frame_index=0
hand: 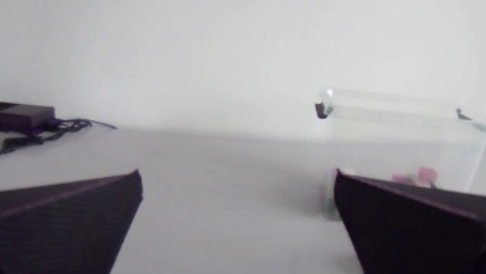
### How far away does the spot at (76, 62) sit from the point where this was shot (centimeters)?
75.8

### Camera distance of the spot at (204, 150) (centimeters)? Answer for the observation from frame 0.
70.5

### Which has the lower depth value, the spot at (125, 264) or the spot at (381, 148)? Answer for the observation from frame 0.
spot at (125, 264)

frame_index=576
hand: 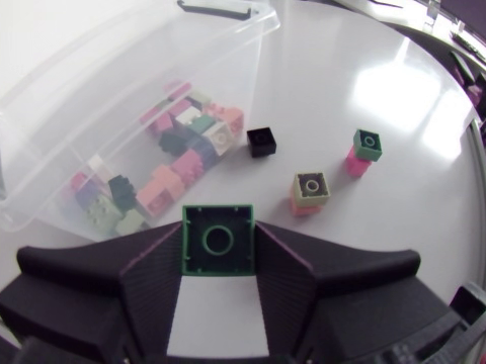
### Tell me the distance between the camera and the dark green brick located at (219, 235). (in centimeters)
9.7

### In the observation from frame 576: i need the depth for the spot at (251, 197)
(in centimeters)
27.1

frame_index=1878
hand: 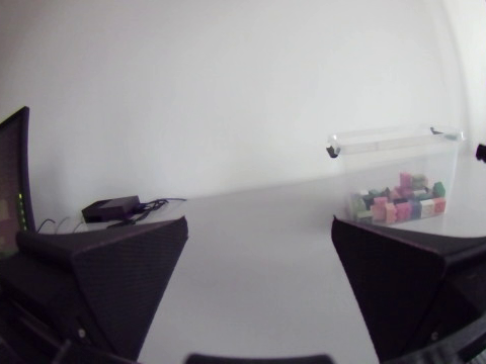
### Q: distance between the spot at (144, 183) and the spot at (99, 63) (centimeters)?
55.6

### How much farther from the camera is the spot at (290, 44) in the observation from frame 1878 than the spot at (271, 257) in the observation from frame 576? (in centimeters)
59.3

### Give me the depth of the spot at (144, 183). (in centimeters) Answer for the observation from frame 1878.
86.1

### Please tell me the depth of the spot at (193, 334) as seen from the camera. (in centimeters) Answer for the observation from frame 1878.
25.8

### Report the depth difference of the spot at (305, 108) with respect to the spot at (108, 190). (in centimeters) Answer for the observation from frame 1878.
-15.9

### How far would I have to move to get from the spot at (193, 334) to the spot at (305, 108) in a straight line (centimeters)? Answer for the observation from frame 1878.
71.4

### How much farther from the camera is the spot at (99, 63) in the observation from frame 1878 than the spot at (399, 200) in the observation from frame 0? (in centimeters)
66.6

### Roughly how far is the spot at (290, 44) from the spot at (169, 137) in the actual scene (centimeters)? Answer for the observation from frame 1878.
54.7

